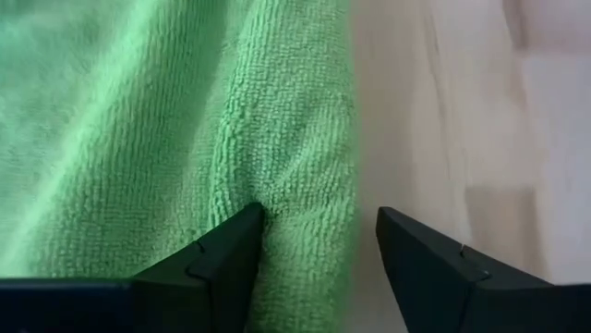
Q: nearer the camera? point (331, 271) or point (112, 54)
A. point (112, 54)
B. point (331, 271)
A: B.
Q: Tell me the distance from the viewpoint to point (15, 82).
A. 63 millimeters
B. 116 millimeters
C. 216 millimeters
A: B.
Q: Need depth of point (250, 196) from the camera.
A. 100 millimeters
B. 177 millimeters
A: A.
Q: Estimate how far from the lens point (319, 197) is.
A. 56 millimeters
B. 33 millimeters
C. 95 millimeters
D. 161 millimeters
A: C.
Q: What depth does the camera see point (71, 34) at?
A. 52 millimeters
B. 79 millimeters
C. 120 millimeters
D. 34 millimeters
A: C.
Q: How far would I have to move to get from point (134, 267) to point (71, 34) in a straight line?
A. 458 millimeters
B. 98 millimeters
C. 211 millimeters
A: B.
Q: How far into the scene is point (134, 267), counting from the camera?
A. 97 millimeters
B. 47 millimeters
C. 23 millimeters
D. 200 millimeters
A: A.
